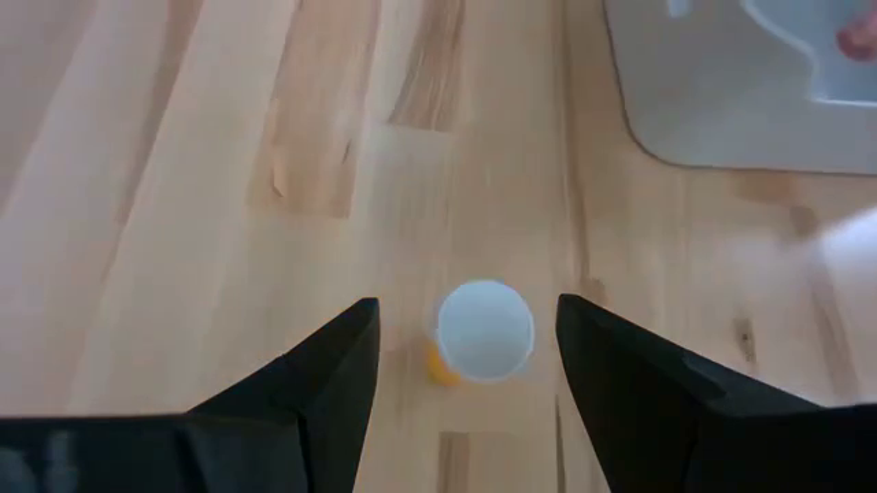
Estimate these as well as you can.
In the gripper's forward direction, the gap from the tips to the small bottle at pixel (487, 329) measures 0.006 metres.
